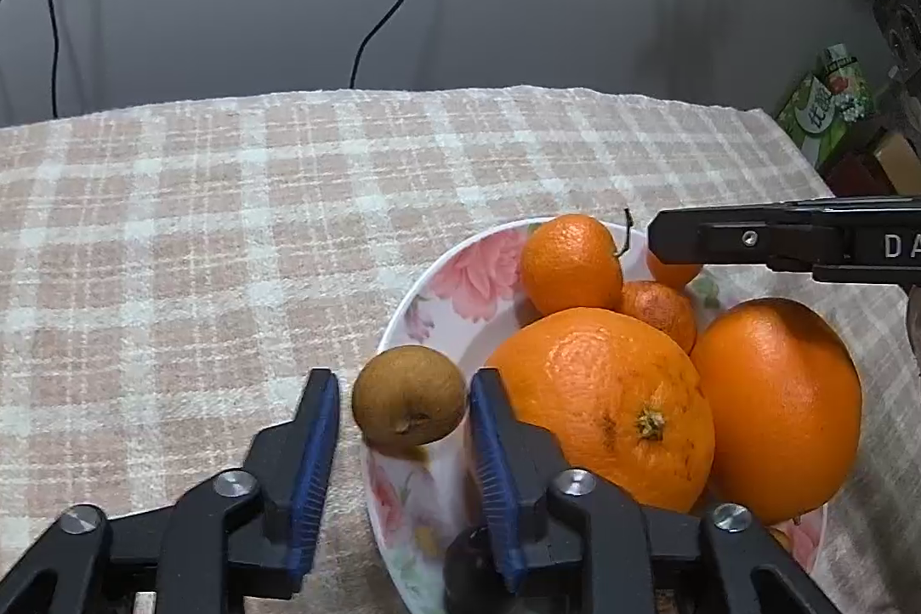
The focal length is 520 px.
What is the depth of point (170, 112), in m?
0.24
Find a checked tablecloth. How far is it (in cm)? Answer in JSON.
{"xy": [76, 263], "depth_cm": 17.6}
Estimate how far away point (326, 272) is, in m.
0.20
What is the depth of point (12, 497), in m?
0.12
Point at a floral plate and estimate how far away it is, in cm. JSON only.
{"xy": [474, 272], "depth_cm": 17.7}
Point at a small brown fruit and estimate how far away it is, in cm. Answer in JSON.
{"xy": [409, 396], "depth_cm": 11.1}
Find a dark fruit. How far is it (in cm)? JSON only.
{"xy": [469, 577], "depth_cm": 10.2}
